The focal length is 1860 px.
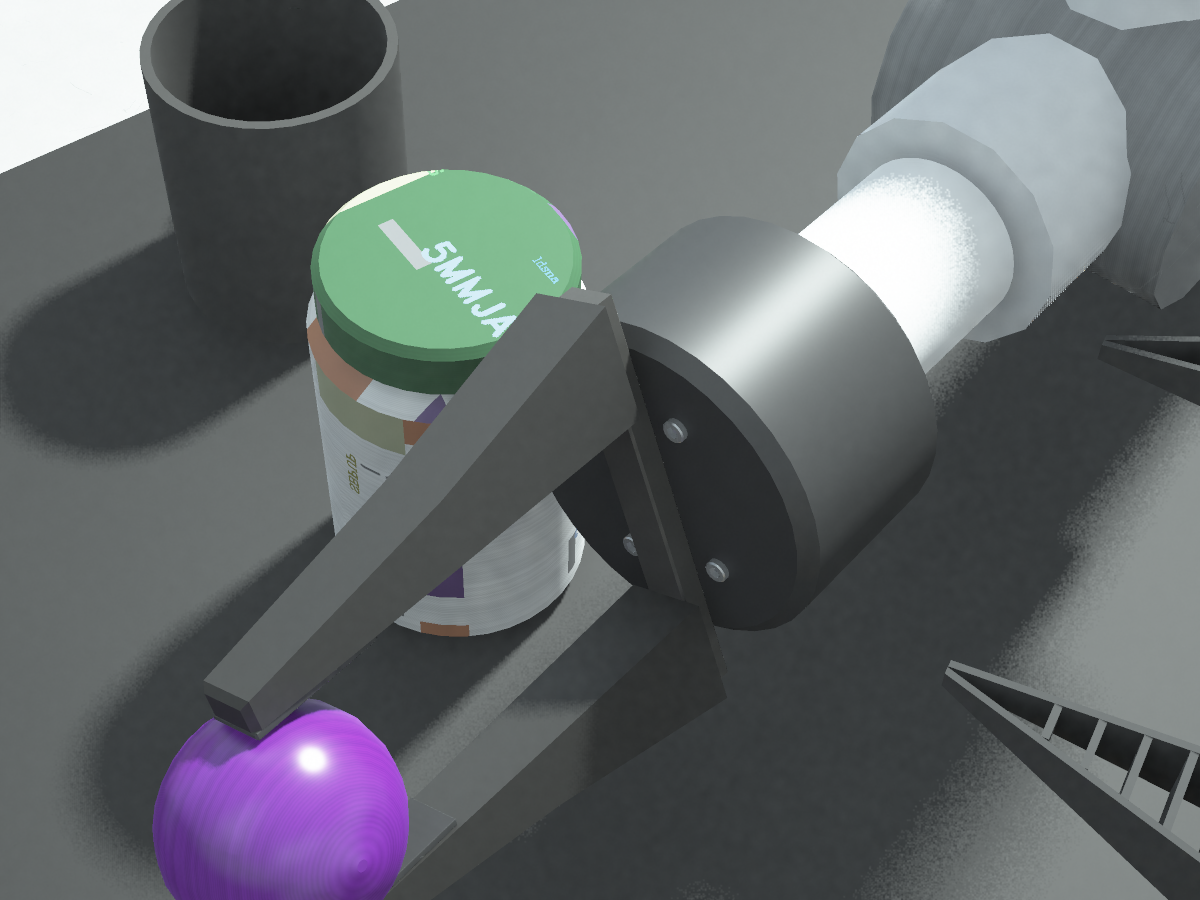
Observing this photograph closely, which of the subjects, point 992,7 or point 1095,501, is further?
point 1095,501

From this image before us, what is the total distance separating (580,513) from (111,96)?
1406mm

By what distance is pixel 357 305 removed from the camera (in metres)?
0.41

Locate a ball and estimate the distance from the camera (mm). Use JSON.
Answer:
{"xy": [282, 812], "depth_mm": 295}

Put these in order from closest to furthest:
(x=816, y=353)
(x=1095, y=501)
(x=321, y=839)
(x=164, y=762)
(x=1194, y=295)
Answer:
(x=321, y=839), (x=816, y=353), (x=164, y=762), (x=1095, y=501), (x=1194, y=295)

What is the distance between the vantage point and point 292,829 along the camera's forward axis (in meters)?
0.29

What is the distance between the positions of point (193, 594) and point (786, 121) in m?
0.26

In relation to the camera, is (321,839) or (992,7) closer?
(321,839)

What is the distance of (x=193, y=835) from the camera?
29.7 cm

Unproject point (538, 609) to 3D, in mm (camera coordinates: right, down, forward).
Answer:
(-16, 42, 490)

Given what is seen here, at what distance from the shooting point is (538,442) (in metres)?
0.33

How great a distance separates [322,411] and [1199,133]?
21.2 cm

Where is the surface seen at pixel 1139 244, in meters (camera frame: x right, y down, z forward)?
(0.125, -0.048, 0.431)

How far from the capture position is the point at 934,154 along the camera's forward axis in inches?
16.26

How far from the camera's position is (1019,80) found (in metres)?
0.42

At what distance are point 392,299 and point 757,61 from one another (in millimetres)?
274

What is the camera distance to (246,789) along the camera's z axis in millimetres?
296

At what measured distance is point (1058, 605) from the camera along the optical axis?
1.655 ft
